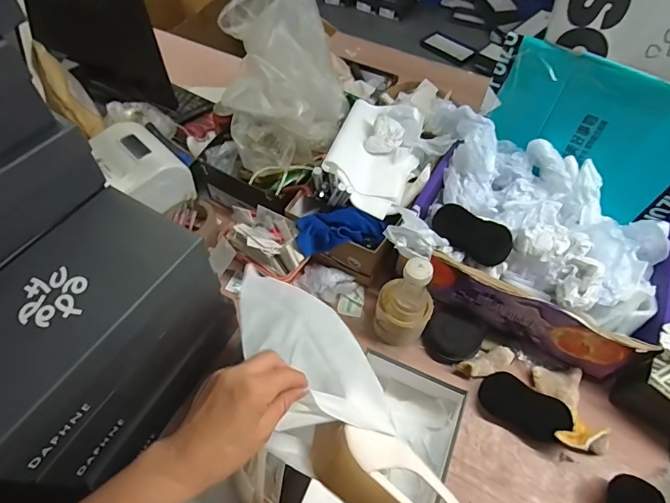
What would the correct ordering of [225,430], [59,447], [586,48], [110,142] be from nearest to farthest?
[225,430] < [59,447] < [586,48] < [110,142]

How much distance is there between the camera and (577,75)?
0.65 meters

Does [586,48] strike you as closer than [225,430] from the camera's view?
No

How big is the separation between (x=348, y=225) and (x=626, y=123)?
1.485 ft

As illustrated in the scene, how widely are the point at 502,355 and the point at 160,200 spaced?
678 millimetres

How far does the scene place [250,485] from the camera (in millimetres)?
541

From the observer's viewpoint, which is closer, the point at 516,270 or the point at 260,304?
the point at 260,304

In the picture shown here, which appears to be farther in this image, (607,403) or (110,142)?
(110,142)

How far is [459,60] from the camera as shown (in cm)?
238.4

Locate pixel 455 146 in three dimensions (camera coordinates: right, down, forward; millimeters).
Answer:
(218, -190, 763)

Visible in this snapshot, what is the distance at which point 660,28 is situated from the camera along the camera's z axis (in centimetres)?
55.8

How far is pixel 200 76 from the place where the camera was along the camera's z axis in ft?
3.60

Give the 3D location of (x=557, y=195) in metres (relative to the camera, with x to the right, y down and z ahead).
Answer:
(0.383, -0.097, 0.731)

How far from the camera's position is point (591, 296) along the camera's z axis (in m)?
0.59

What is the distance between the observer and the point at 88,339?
16.67 inches

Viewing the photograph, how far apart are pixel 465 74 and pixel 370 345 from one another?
84.2cm

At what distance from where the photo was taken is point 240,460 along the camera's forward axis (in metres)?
0.34

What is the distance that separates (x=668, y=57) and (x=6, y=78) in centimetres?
79.2

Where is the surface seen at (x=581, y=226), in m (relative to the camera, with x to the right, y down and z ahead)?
(0.410, -0.042, 0.706)

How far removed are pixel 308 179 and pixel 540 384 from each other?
1.709 feet

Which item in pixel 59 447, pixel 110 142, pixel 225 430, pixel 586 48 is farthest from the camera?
pixel 110 142

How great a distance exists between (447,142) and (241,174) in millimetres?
413

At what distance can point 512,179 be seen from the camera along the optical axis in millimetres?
753
